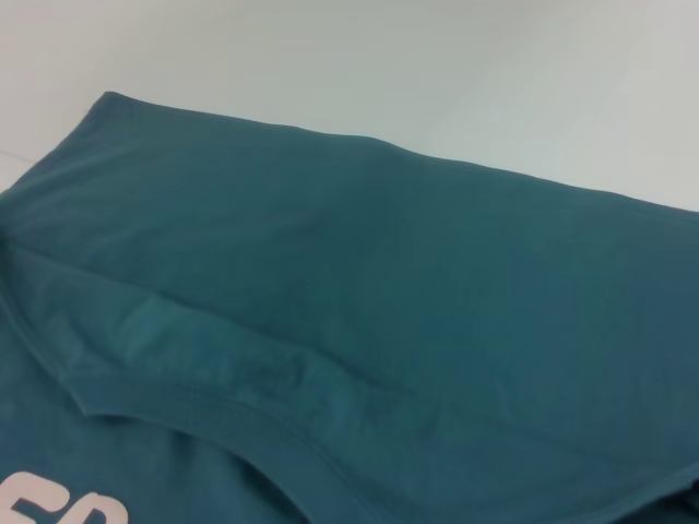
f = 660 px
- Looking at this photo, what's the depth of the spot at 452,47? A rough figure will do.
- 59 centimeters
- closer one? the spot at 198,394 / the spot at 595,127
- the spot at 198,394
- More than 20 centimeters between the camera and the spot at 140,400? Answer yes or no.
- yes
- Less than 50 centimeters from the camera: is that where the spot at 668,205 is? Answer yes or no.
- yes
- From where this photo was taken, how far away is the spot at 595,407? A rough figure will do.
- 33 centimeters
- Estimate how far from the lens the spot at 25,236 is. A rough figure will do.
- 45 centimeters
